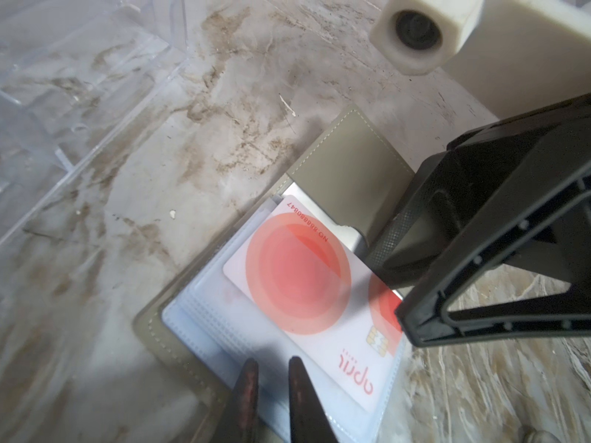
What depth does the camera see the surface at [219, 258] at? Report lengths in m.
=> It's 0.103 m away.
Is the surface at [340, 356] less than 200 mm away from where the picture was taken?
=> Yes.
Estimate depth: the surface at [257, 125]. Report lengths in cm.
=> Estimated at 15.8 cm.
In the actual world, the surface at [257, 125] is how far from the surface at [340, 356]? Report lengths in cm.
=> Somewhere around 13.0 cm.
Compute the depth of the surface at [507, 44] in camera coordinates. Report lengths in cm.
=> That's 10.4 cm.
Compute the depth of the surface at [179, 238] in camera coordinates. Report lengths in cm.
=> I'd estimate 10.9 cm.
